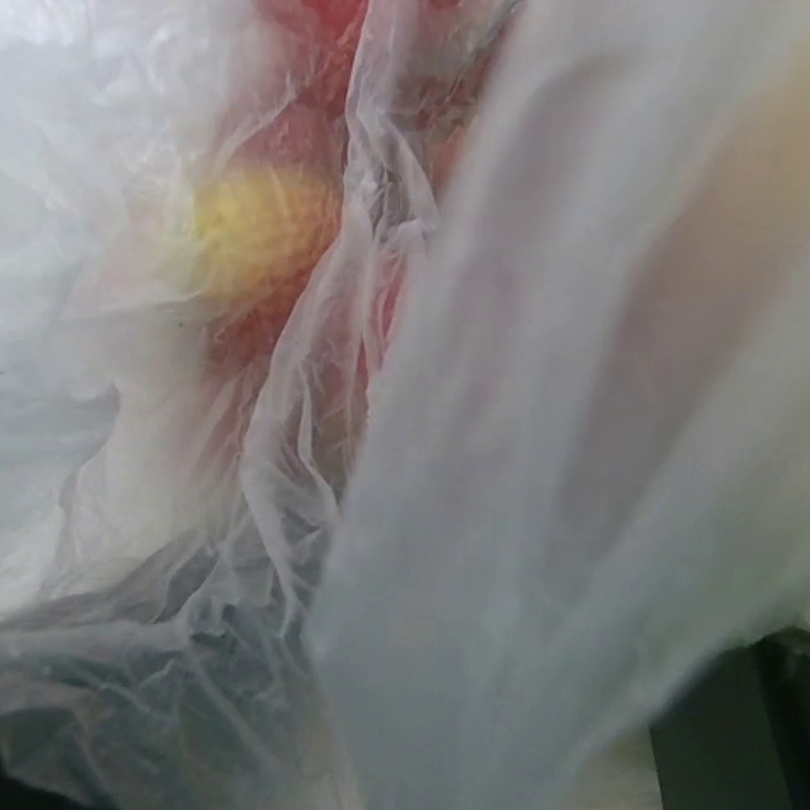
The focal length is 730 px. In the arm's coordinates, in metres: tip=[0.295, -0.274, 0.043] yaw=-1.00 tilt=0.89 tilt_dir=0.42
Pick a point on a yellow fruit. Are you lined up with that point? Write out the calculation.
Yellow fruit: pixel (264, 228)
Going straight down, the gripper lands at: (463, 486)
Error right in the picture ~ -0.045 m
Error up in the picture ~ 0.057 m
Picture right, in the arm's axes = (cos(yaw), sin(yaw)) = (cos(-1.00), sin(-1.00)) = (0.540, -0.841)
Picture up, in the arm's axes = (-sin(yaw), cos(yaw)) = (0.841, 0.540)
Move = error right * picture right + error up * picture up = -0.045 * (0.540, -0.841) + 0.057 * (0.841, 0.540) = (0.024, 0.069) m
New position = tip + move = (0.295, -0.274) + (0.024, 0.069) = (0.319, -0.205) m
Length of the move = sqrt(0.024**2 + 0.069**2) = 0.073 m
Lined up (within 0.02 m)? 0.073 >= 0.02, so no
